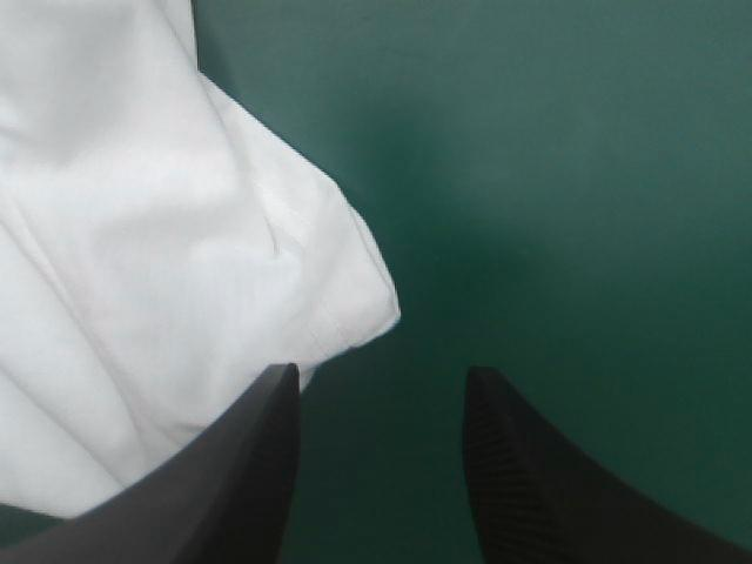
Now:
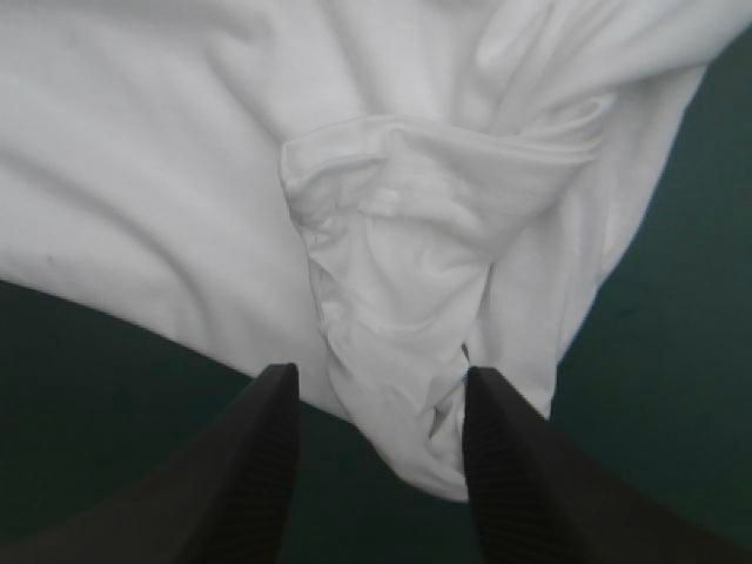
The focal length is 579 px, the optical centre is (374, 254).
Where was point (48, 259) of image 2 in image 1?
out of view
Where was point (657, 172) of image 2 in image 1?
[178, 38]
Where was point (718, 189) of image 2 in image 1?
[258, 39]
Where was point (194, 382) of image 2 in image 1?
out of view
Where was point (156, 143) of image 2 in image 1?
out of view
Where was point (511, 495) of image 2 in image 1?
on the gripper
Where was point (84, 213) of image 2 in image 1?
out of view
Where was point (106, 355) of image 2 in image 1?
out of view
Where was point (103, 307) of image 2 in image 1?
out of view
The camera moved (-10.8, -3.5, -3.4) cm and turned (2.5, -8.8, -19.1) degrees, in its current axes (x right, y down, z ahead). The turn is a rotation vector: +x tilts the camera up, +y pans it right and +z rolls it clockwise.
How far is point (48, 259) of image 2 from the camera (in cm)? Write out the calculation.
In image 1: out of view, so can't triangulate
Estimated depth ≈ 26.3 cm
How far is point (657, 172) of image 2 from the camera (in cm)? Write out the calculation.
In image 1: (178, 38)
Lens distortion: small
Without the rotation = (178, 38) rotated by (-2.5, 8.8, 19.1) degrees = (346, 36)
Shift in x = 346 − 657 = -311 px
Pixels from centre = 346 − 374 = -28 px
Depth = (focal length × move right − pixels from centre × move ahead) / shift = (579 × (-10.8) − (-28) × (-3.4)) / (-311) = (-6253.2 − 95.2) / (-311) = -6348.4 / (-311) = 20.4 cm
